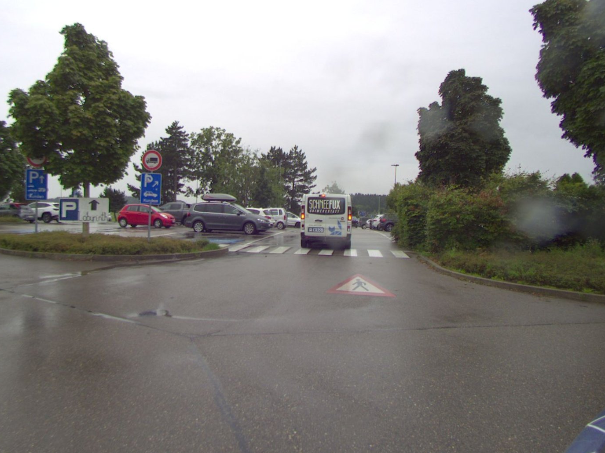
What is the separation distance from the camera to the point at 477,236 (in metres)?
12.9

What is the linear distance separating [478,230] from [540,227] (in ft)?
6.33

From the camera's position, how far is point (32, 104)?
34.6 feet

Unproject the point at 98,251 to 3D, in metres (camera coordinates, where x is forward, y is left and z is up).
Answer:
(11.04, 5.41, -0.63)

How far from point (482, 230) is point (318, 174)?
57027 mm

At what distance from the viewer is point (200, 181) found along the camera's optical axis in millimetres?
69809

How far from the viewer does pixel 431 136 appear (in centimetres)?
1858

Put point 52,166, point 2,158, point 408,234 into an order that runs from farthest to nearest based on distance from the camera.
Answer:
1. point 2,158
2. point 408,234
3. point 52,166

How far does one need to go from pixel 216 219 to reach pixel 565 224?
15.8m

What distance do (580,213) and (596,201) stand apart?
60cm

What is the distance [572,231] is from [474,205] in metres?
3.69

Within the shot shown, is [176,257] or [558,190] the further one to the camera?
[558,190]

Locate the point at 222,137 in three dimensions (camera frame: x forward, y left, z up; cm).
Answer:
(6464, 1209, 1291)

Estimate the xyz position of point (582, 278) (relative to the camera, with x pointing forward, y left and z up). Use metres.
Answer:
(8.23, -4.78, -0.85)

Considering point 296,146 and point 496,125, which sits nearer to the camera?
point 496,125

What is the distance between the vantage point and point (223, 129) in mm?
66011

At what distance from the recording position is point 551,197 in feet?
45.4

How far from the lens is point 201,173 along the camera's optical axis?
66666 mm

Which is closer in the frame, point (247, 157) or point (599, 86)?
point (599, 86)

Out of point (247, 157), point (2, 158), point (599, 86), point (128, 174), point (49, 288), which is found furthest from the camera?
point (247, 157)

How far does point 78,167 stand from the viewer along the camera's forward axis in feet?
37.9

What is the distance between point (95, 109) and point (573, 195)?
13.6 meters

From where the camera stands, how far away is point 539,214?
42.9 feet
